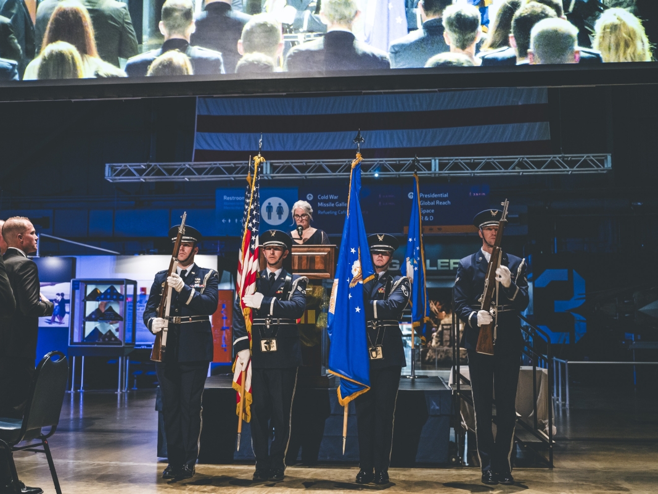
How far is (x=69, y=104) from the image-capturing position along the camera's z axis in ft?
58.9

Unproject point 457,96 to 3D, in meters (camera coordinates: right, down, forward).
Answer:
(2.28, -2.67, 11.13)

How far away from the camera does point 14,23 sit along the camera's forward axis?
4172mm

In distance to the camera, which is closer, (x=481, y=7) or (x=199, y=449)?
(x=481, y=7)

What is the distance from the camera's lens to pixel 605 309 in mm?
13643

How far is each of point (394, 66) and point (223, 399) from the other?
122 inches

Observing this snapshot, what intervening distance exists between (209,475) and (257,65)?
3.05 m

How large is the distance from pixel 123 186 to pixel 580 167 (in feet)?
39.6

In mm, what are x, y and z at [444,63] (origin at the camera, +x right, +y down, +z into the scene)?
(712, -1130, 3870)

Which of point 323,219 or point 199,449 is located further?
point 323,219

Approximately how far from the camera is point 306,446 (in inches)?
207

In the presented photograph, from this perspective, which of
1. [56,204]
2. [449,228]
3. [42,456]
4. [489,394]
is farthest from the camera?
[56,204]

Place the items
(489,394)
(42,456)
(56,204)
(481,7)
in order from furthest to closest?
1. (56,204)
2. (42,456)
3. (489,394)
4. (481,7)

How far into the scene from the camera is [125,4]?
411 centimetres

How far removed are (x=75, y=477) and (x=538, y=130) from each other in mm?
8891

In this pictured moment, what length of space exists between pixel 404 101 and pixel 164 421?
7973 mm

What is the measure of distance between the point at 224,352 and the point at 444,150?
5.50 m

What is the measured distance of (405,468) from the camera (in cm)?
512

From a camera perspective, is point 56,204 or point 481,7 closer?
point 481,7

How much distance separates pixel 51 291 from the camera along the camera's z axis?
39.4ft

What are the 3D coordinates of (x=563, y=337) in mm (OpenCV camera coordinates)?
(5175, 1995, 13814)

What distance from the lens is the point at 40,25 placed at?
13.6 ft

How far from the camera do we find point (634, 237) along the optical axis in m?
15.3
